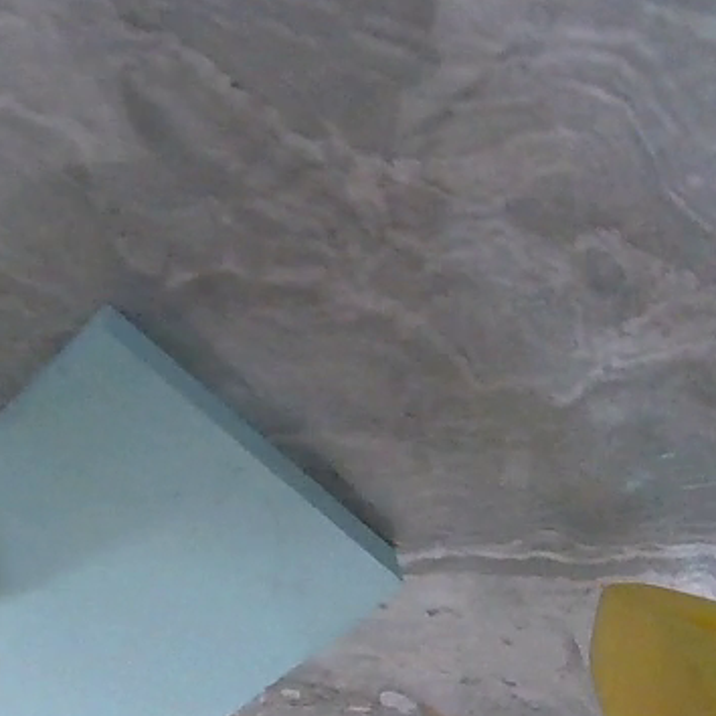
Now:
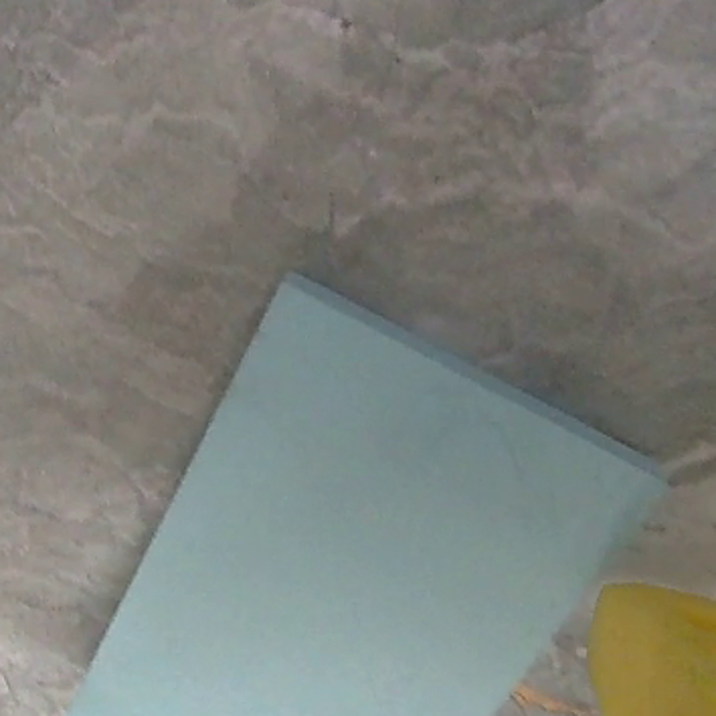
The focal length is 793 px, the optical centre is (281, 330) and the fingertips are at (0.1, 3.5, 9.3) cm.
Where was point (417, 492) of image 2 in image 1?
[179, 540]
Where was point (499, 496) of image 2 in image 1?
[255, 559]
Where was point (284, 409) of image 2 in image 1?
[68, 442]
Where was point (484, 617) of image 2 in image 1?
[213, 657]
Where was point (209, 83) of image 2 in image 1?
[73, 93]
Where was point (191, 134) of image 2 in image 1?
[38, 138]
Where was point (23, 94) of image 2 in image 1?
out of view
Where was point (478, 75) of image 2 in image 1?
[347, 180]
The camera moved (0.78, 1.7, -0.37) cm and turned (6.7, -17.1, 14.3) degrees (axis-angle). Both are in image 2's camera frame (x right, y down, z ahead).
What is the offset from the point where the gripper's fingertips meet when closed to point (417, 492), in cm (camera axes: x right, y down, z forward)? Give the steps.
Same point in image 1: (179, 540)
Lens distortion: small
With the camera's turn undone = (179, 540) rotated by (-6.7, 17.1, -14.3) degrees = (487, 637)
Disparity in y = 637 - 492 = 145 px
Pixels from centre = 637 - 330 = 307 px
Depth = (focal length * move down - pixels from centre * move ahead) / disparity = (793 * 1.7 - 307 * (-0.37)) / 145 = (1348.1 - (-113.59)) / 145 = 1461.69 / 145 = 10.1 cm
Right of the camera = (x - centre x) * depth / focal length = (417 - 281) * 10.1 / 793 = 1.7 cm
Down from the camera = (y - centre y) * depth / focal length = (492 - 330) * 10.1 / 793 = 2.1 cm
Offset = (right, down, depth) - fingertips = (1.7, 2.1, 10.1) - (0.1, 3.5, 9.3) = (1.6, -1.4, 0.8) cm
Between the fingers? maybe
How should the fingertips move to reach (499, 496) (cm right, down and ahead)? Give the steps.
Same point in image 1: (255, 559)
Lens distortion: small
With the camera's turn undone = (255, 559) rotated by (-6.7, 17.1, -14.3) degrees = (575, 645)
Disparity in y = 645 - 496 = 149 px
Pixels from centre = 645 - 330 = 315 px
Depth = (focal length * move down - pixels from centre * move ahead) / disparity = (793 * 1.7 - 315 * (-0.37)) / 149 = (1348.1 - (-116.55)) / 149 = 1464.65 / 149 = 9.8 cm
Right of the camera = (x - centre x) * depth / focal length = (499 - 281) * 9.8 / 793 = 2.7 cm
Down from the camera = (y - centre y) * depth / focal length = (496 - 330) * 9.8 / 793 = 2.1 cm
Offset = (right, down, depth) - fingertips = (2.7, 2.1, 9.8) - (0.1, 3.5, 9.3) = (2.6, -1.4, 0.5) cm
Between the fingers? maybe
